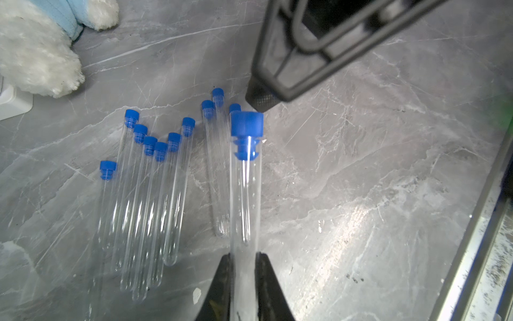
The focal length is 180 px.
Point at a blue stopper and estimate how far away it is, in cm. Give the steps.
Position in the image: (187, 123)
Opposite edges: (187, 136), (189, 117)
Span in the image = sqrt((189 - 187)**2 + (136 - 117)**2) = 19 px
Real span ~ 2.4 cm
Depth = focal length * real span / span in the image = 180 * 2.4 / 19 = 22.7 cm
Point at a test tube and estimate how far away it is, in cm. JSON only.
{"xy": [173, 230], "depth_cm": 20.1}
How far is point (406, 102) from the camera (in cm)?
23.8
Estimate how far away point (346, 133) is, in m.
0.228
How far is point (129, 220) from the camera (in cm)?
20.5
